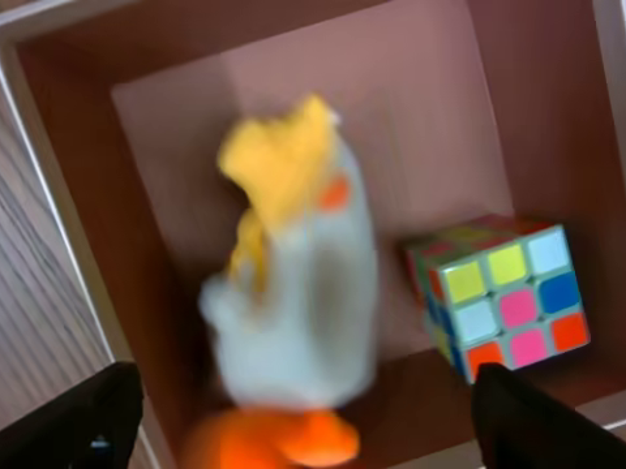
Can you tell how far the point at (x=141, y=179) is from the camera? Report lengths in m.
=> 0.217 m
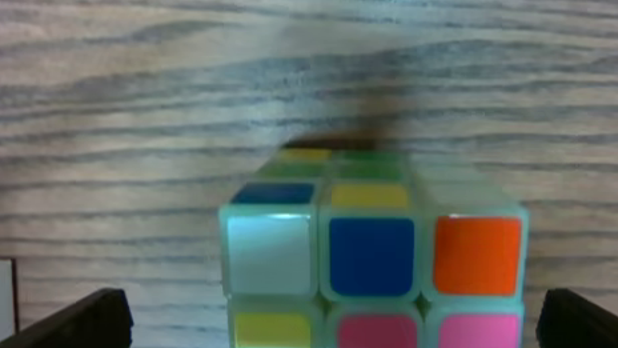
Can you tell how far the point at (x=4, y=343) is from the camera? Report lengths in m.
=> 0.072 m
